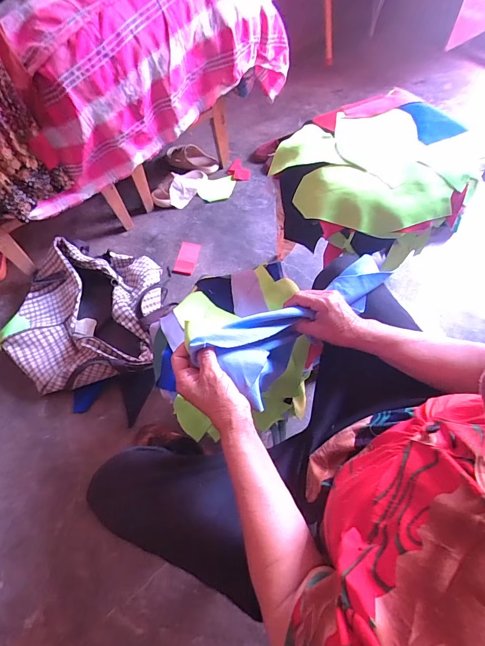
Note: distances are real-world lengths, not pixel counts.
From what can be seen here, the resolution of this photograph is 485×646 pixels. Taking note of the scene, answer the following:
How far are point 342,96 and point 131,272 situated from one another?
1.349 metres

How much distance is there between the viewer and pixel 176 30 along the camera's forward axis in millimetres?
852

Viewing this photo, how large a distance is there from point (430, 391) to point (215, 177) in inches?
46.40

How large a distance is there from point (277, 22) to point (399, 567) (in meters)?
1.257

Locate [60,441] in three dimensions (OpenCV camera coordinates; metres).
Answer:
(-0.480, 0.312, 0.929)

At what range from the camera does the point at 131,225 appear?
4.204 feet

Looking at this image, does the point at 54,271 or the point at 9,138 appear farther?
the point at 54,271

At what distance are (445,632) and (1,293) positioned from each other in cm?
140.6

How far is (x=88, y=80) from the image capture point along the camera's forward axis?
2.647 feet

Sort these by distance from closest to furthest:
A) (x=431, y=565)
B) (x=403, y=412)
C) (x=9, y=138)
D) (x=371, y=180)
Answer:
(x=431, y=565), (x=403, y=412), (x=371, y=180), (x=9, y=138)

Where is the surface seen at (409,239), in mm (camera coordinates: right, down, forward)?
(321, -161, 677)

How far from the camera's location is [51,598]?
30.09 inches

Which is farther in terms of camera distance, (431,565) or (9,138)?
(9,138)

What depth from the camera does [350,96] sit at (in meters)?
1.696

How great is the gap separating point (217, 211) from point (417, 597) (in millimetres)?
1260

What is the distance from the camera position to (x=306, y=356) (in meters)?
0.685

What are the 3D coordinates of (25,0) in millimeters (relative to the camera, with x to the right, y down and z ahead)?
(-482, -715, 780)

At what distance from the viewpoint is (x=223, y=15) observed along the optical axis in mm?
896

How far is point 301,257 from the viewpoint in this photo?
1.130 metres

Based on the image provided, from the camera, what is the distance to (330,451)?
457 mm

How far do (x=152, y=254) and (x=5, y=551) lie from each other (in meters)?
0.901

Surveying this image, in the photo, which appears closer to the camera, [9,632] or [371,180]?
[371,180]

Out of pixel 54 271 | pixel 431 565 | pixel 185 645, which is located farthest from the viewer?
pixel 54 271
